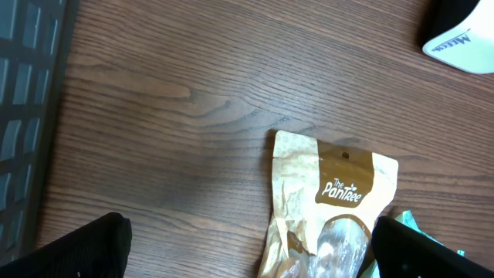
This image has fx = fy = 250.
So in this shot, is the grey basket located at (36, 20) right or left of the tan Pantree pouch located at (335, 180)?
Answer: left
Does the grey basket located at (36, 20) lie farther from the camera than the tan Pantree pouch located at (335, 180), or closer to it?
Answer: closer
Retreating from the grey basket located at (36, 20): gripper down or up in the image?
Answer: down
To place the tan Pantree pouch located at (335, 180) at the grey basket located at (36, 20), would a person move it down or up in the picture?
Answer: up
